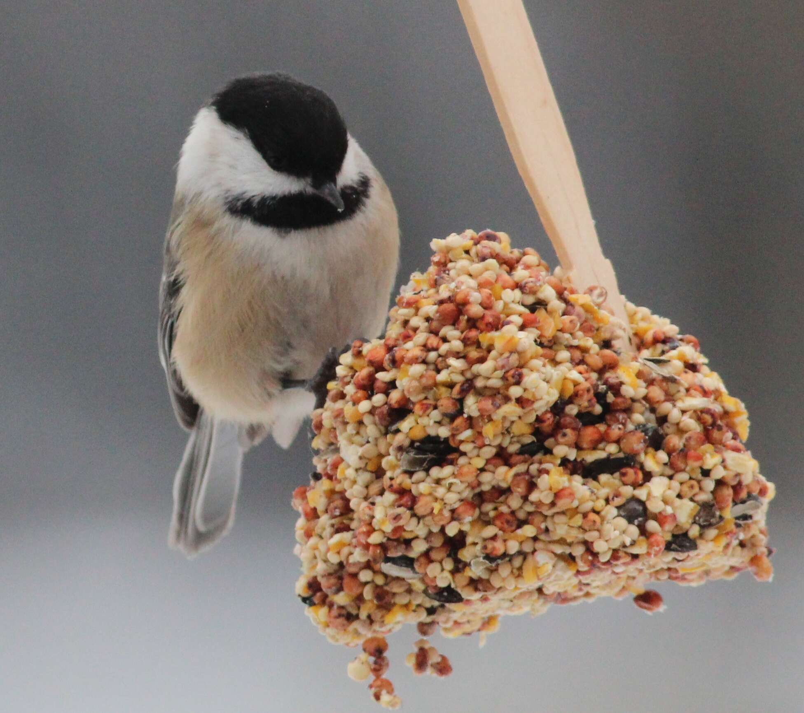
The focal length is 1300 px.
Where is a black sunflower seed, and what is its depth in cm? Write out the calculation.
Pixel: (425, 453)
Endpoints: (400, 464), (449, 443)
Size in the image = sqrt((449 - 400)**2 + (464 - 443)**2) = 53 px
Physical size ~ 1.1 cm
Distance = focal length * physical size / size in the image = 1300 * 1.1 / 53 = 27.0 cm
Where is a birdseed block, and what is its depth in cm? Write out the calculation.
Pixel: (515, 462)
Endpoints: (302, 513), (743, 407)
Size in the image = sqrt((743 - 302)**2 + (513 - 407)**2) = 454 px
Physical size ~ 9.3 cm
Distance = focal length * physical size / size in the image = 1300 * 9.3 / 454 = 26.6 cm
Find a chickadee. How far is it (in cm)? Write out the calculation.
Pixel: (264, 279)
Endpoints: (203, 548), (308, 86)
Size in the image = sqrt((308 - 203)**2 + (548 - 86)**2) = 474 px
Physical size ~ 12.3 cm
Distance = focal length * physical size / size in the image = 1300 * 12.3 / 474 = 33.7 cm
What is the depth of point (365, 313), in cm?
34.6
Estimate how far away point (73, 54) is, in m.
0.377
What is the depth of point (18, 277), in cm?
41.2
